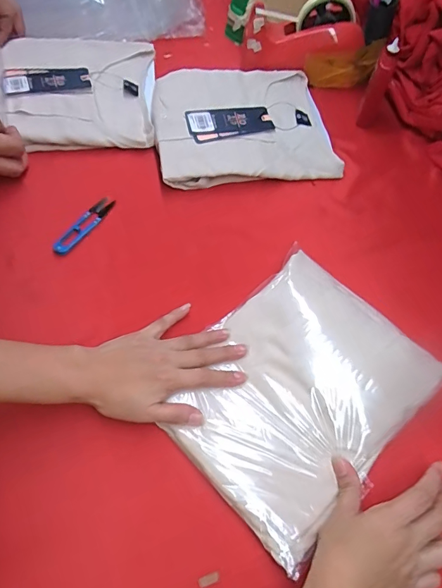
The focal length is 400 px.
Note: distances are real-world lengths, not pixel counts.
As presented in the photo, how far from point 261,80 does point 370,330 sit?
0.430 m

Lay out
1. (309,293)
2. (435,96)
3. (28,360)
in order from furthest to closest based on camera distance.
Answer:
(435,96) → (309,293) → (28,360)

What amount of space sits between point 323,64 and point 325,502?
0.620 m

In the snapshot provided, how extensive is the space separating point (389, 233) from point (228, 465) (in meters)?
0.368

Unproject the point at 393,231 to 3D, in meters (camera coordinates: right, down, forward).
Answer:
(0.234, -0.085, 0.547)

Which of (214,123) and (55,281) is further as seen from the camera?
(214,123)

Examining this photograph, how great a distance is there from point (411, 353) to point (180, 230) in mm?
305

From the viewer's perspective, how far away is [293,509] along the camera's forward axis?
0.363m

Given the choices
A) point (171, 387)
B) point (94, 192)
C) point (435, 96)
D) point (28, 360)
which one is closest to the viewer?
point (28, 360)

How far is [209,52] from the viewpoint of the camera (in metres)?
0.703

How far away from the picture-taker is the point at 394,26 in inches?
24.47

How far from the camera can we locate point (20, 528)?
35.1cm

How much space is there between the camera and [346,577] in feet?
1.020

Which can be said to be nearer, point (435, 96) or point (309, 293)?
point (309, 293)

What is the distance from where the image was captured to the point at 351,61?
0.636 meters

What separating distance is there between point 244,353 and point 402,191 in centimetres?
34.8

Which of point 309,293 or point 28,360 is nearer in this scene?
point 28,360

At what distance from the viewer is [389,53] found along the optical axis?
0.552m

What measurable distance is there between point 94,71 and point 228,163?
26.9 cm

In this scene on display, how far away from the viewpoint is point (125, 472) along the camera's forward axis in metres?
0.381

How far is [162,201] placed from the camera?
0.531m

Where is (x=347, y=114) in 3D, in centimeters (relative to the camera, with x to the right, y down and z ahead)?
(20.9, -29.7, 66.4)

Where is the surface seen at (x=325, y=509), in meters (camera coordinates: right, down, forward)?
(0.097, 0.201, 0.374)
